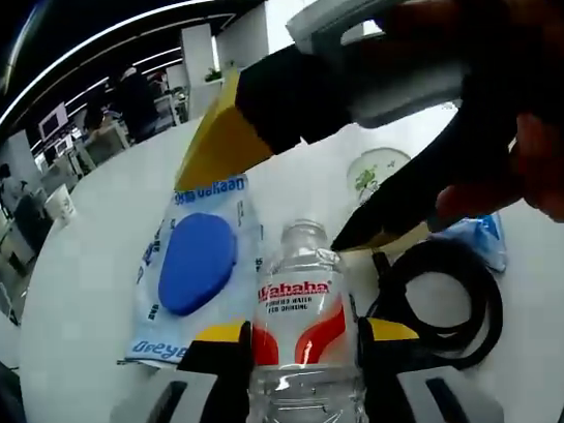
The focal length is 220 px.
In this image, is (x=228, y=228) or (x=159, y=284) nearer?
(x=159, y=284)

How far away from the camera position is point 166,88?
13.170 feet

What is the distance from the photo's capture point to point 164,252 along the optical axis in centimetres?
19.6

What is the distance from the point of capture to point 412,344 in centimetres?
6.6

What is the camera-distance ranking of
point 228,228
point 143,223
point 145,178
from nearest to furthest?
1. point 228,228
2. point 143,223
3. point 145,178

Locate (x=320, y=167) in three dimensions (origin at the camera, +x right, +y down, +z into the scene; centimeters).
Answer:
(5.4, -6.4, 30.7)

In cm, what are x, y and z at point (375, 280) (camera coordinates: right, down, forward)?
(7.1, 5.2, 15.1)

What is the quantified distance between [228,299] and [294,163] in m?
0.23

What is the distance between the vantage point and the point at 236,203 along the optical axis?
232 mm

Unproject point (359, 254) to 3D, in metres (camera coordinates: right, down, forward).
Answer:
(0.065, 0.036, 0.174)

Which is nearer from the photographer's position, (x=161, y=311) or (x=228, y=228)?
(x=161, y=311)

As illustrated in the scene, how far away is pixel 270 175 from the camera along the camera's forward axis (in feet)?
1.00

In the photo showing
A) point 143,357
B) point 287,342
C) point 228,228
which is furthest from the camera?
point 228,228

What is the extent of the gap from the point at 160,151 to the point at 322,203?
0.51m

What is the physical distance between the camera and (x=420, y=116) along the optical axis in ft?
1.80

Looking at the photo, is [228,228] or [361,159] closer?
[361,159]

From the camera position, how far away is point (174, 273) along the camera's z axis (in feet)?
0.56

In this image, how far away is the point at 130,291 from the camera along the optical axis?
17.4 cm

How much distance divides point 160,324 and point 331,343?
0.456ft

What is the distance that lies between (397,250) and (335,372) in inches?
4.48

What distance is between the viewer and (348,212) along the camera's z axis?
8.14 inches

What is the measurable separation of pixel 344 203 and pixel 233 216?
119 mm

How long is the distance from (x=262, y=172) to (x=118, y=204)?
0.29 metres
